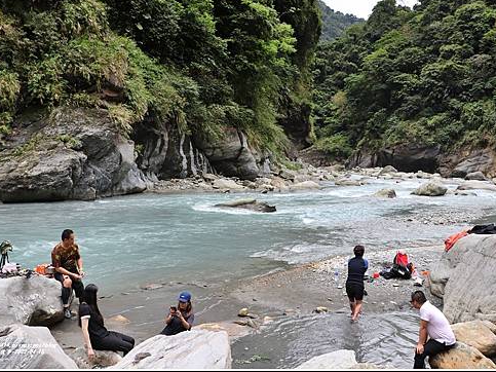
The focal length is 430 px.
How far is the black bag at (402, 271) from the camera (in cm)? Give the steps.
Endpoints: (391, 270), (411, 270)
Real size ≈ 35.5 cm
Size in the image = 411 - 391 = 20 px
Distance from the camera = focal length × real size / size in the image = 430 × 35.5 / 20 = 763.2 cm
